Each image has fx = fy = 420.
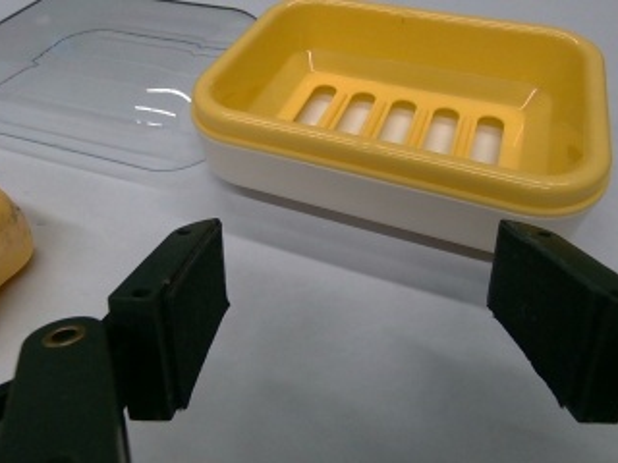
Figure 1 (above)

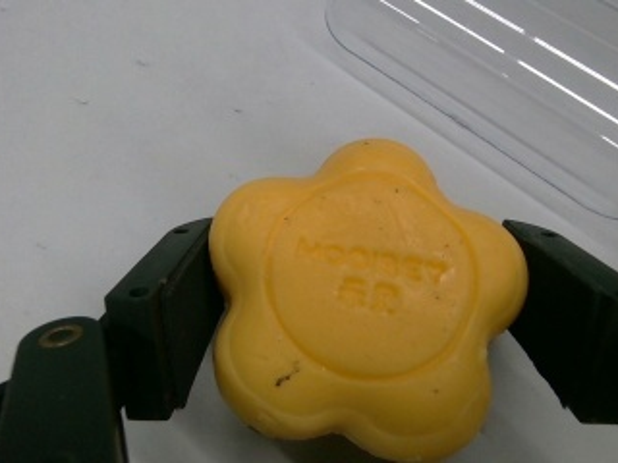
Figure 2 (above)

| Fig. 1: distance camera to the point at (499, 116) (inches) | 6.5 |
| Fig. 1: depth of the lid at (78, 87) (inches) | 8.3 |
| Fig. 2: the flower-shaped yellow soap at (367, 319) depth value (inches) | 2.5 |
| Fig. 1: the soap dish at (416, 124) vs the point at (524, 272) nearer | point at (524, 272) |
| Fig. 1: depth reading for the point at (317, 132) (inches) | 4.8 |
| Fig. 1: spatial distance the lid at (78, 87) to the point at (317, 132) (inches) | 6.0 |
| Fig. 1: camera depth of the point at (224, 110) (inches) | 5.1 |
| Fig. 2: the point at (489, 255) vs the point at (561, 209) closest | point at (489, 255) |
